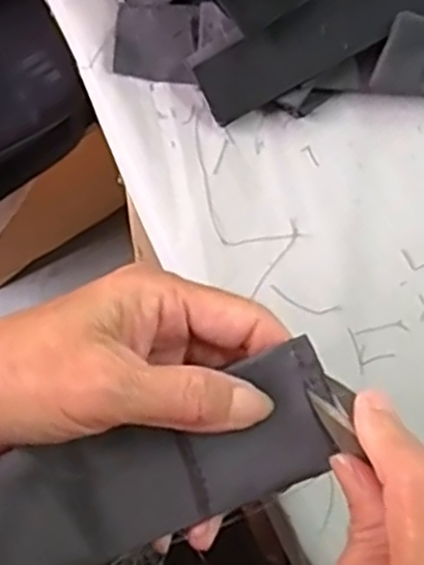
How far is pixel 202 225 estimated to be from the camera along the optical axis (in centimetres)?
40.4

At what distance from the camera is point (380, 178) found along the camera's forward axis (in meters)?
0.421

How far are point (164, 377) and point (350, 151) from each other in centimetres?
23.2

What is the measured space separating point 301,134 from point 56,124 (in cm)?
49.3

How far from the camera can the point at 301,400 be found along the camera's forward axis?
0.259m

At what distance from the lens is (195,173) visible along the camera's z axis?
41.5 centimetres

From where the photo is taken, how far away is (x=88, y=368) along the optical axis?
0.235m

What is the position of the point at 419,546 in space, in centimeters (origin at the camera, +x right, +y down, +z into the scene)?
(5.6, 7.2, 20.7)

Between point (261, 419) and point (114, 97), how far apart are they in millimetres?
249

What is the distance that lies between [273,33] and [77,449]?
256 millimetres

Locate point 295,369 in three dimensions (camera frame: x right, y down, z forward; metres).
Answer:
(0.029, 0.030, 0.260)

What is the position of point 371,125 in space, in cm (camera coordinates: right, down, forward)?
(9.2, -9.1, 43.1)

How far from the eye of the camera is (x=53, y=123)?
84.8 centimetres

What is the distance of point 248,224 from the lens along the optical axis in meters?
0.408

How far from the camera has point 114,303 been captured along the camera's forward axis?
0.252m

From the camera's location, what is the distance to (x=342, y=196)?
417 millimetres
